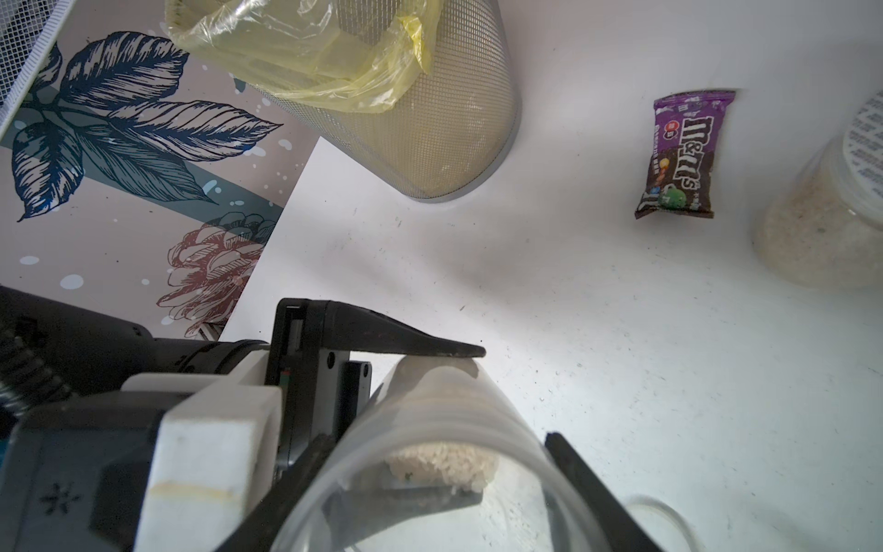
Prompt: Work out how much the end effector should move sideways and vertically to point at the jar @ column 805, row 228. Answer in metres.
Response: Shift it 0.240 meters right and 0.021 meters up.

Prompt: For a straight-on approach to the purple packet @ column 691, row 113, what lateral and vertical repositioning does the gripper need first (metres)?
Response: 0.237 meters right and 0.082 meters up, roughly.

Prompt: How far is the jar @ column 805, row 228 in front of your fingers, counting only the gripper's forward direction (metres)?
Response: About 0.133 meters, forward only.

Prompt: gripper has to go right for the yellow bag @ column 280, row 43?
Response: No.

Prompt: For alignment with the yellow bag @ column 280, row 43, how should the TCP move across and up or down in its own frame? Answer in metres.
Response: The gripper should go 0.097 meters left and 0.120 meters up.

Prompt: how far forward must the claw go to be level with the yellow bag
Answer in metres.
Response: Close to 0.160 meters.

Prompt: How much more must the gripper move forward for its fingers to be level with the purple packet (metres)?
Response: Close to 0.264 meters.

